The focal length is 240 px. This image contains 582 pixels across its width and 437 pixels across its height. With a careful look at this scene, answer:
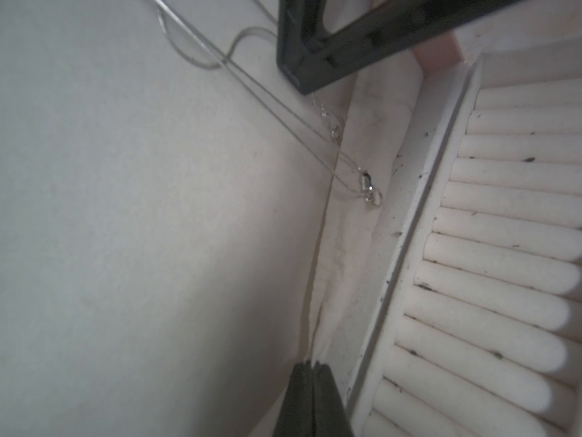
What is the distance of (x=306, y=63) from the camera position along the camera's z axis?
74 millimetres

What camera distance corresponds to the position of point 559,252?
0.389 feet

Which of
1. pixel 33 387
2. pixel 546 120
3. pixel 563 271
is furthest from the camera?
pixel 546 120

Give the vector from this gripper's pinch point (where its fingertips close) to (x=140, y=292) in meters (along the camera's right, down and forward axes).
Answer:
(-0.049, -0.034, -0.020)

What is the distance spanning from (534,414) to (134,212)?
7.25 inches

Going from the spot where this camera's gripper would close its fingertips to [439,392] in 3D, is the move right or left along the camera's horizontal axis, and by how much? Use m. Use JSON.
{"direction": "right", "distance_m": 0.075}

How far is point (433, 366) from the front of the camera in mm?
130

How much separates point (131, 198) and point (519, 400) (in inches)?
7.12

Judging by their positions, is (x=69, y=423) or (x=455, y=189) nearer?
(x=69, y=423)

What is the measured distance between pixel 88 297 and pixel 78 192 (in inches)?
1.00

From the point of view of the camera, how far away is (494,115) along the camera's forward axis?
6.24 inches

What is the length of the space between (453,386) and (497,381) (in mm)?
20

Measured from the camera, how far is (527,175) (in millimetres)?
138

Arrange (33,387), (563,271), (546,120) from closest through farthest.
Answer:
1. (33,387)
2. (563,271)
3. (546,120)

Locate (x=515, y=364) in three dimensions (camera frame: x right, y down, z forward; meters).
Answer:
(0.112, 0.068, 0.113)

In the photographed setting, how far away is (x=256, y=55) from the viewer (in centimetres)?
9.1

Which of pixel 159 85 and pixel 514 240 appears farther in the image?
pixel 514 240

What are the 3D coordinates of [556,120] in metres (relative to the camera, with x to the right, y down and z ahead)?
(0.159, -0.055, 0.141)

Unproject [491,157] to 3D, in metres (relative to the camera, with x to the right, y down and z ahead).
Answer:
(0.129, -0.037, 0.152)

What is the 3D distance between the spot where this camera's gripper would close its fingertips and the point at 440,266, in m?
0.105

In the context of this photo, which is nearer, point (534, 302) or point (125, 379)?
point (125, 379)

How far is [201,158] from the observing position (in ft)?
0.267

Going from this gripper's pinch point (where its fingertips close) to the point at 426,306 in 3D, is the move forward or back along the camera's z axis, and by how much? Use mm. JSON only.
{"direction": "forward", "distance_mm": 49}

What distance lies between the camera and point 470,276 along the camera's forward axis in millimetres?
135

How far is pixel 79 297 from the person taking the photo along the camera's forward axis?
2.52 inches

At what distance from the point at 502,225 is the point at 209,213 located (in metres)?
0.158

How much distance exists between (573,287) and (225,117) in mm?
175
